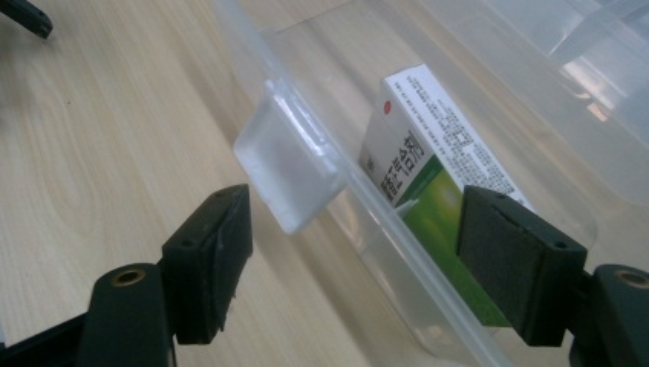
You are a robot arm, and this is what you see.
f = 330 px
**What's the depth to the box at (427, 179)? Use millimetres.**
It's 180 mm away.

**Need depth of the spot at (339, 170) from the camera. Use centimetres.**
It's about 15.4 cm away.

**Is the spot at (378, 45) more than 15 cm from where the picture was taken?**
yes

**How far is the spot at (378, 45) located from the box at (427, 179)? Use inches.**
About 7.5 in, straight-line.

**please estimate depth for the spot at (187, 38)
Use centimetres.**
30.5 cm, roughly.

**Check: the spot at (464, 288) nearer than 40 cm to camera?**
yes

